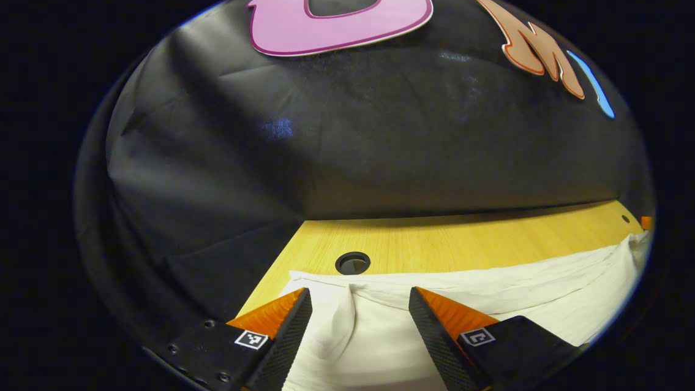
| depth diff point (220,220) - point (248,81) | 115 mm |
| distance from camera to point (503,170) | 270 mm |
| distance between point (414,95) and point (234,262) | 513 mm |
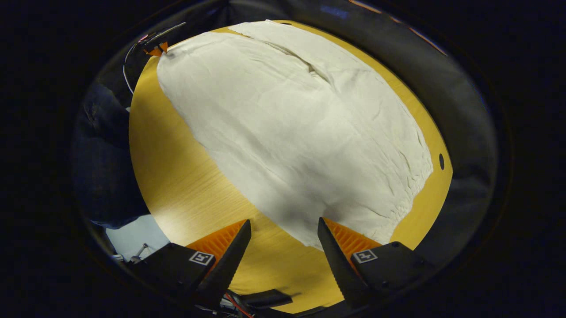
| depth diff point (241,82) - point (326,223) | 40 mm |
| distance from camera to point (189,213) | 138 mm |
| distance between point (326,223) and point (299,221) | 33 mm |
